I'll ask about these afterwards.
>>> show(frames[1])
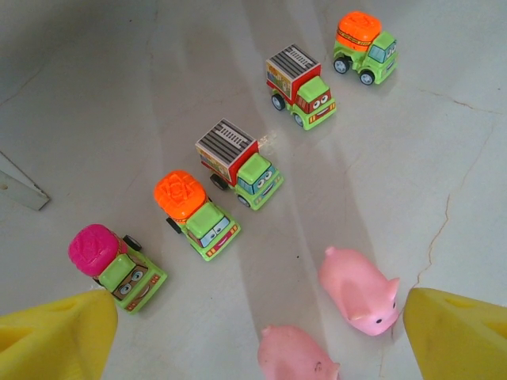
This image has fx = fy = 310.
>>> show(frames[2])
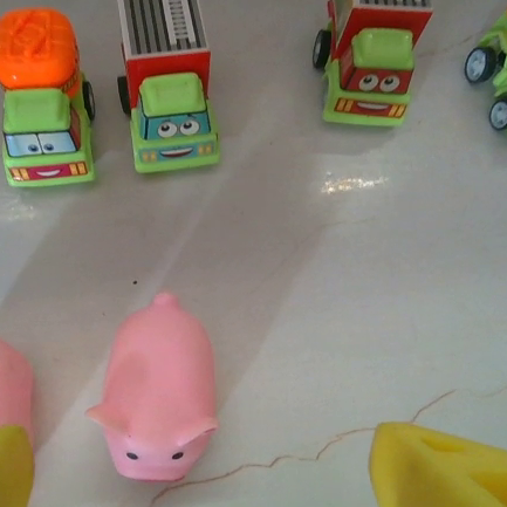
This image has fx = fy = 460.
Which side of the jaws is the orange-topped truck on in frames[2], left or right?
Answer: Left
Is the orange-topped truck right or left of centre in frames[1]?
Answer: Right
